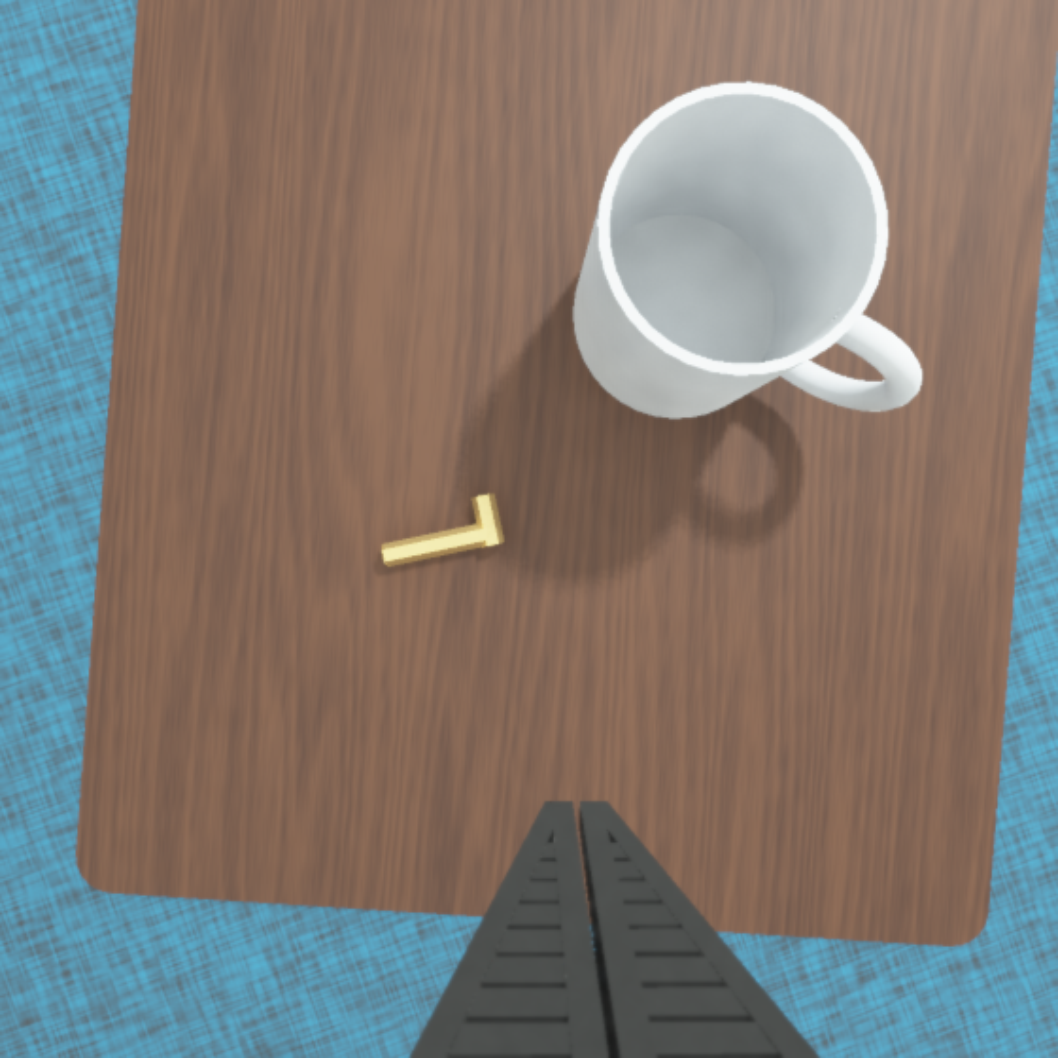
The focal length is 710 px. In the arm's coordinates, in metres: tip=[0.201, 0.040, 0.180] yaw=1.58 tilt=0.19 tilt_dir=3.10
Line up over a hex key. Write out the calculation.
Hex key: pixel (452, 537)
Spot straight below the gripper: (538, 639)
Error right in the image ≈ -0.033 m
Error up in the image ≈ 0.039 m
Image right, in the arm's axes = (cos(yaw), sin(yaw)) = (cos(1.58), sin(1.58)) = (-0.009, 1.000)
Image up, in the arm's axes = (-sin(yaw), cos(yaw)) = (-1.000, -0.009)
Move = error right × image right + error up × image up = -0.033 × (-0.009, 1.000) + 0.039 × (-1.000, -0.009) = (-0.039, -0.033) m
Goal = tip + move = (0.201, 0.040) + (-0.039, -0.033) = (0.162, 0.007) m
Length of the move = √((-0.039)² + (-0.033)²) = 0.051 m
Lined up already (within 0.02 m)? 0.051 ≥ 0.02, so no
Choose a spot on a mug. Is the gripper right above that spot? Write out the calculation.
Mug: pixel (737, 257)
Spot straight below the gripper: (538, 639)
Error right in the image ≈ 0.076 m
Error up in the image ≈ 0.147 m
Image right, in the arm's axes = (cos(yaw), sin(yaw)) = (cos(1.58), sin(1.58)) = (-0.009, 1.000)
Image up, in the arm's axes = (-sin(yaw), cos(yaw)) = (-1.000, -0.009)
Move = error right × image right + error up × image up = 0.076 × (-0.009, 1.000) + 0.147 × (-1.000, -0.009) = (-0.148, 0.075) m
Goal = tip + move = (0.201, 0.040) + (-0.148, 0.075) = (0.053, 0.115) m
Length of the move = √((-0.148)² + 0.075²) = 0.166 m
Lined up (within 0.02 m)? 0.166 ≥ 0.02, so no
